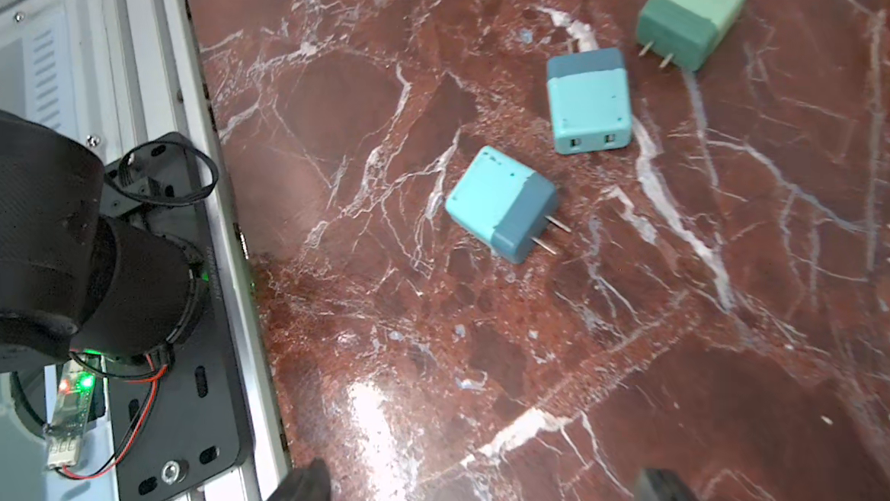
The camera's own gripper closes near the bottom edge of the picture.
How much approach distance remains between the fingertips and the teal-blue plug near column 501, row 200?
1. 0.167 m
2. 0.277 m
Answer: 1
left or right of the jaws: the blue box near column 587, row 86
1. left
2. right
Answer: 2
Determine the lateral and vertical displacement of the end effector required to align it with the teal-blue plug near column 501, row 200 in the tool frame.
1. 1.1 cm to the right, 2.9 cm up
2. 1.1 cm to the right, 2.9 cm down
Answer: 2
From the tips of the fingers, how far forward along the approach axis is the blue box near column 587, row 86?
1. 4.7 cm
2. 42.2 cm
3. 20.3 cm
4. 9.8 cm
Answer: 3
